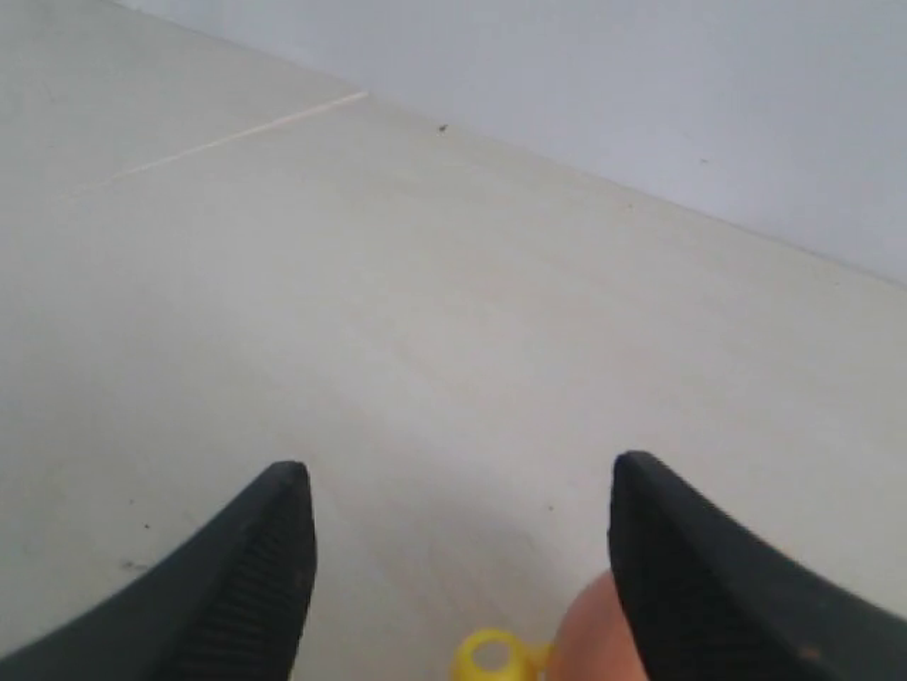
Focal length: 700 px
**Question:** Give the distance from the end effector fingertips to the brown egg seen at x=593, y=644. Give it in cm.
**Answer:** 6.3

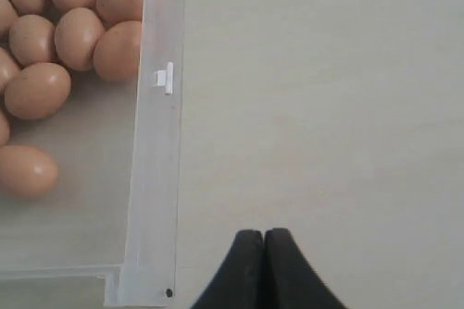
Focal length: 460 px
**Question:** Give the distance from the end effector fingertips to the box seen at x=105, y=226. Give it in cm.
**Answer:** 28.5

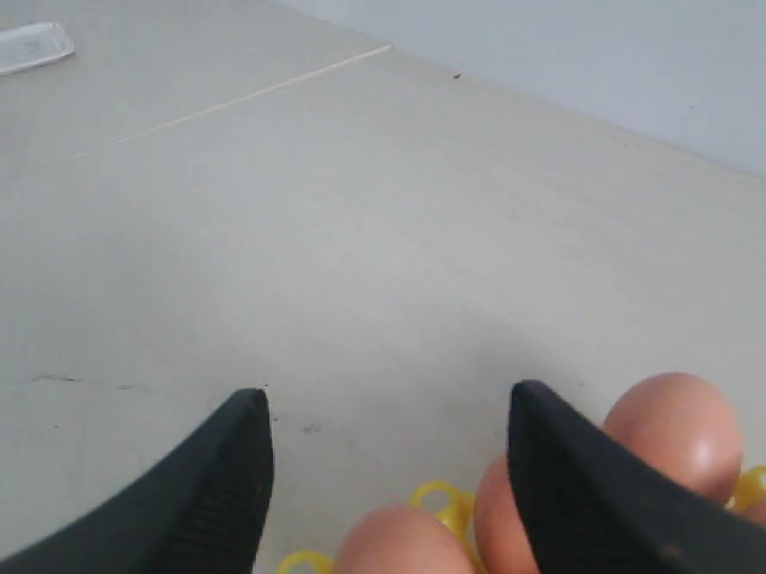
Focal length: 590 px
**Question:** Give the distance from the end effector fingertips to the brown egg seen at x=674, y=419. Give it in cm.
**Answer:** 11.5

